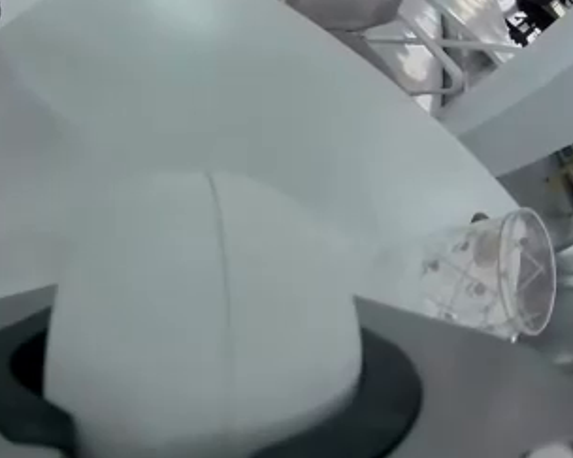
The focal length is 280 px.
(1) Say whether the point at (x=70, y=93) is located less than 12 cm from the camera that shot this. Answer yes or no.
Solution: No.
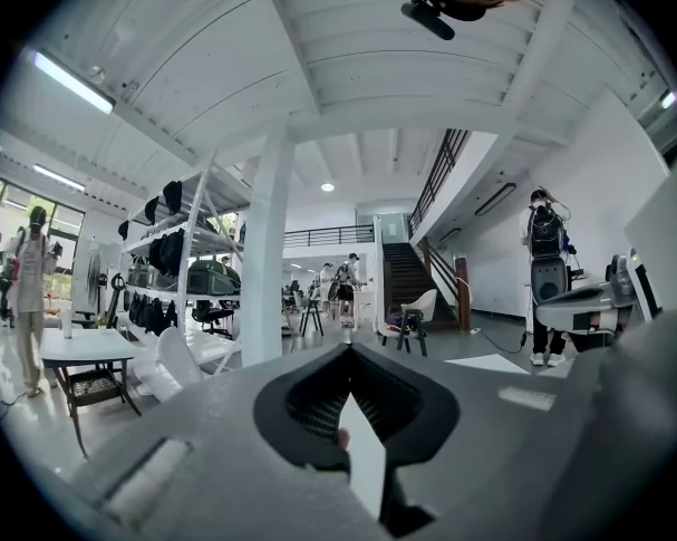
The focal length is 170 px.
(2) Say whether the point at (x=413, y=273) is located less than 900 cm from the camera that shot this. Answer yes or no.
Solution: Yes.
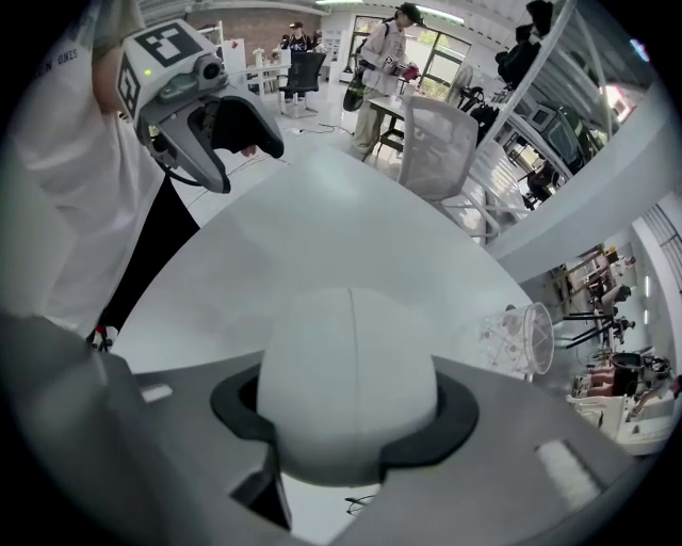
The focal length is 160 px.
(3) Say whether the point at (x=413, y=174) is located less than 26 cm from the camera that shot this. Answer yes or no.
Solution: No.
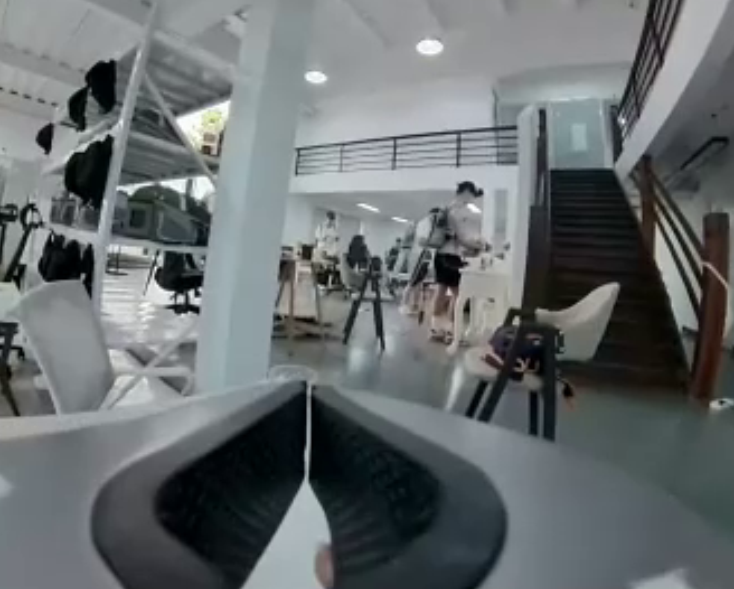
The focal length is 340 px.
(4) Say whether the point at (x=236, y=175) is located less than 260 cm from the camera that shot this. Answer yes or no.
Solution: Yes.
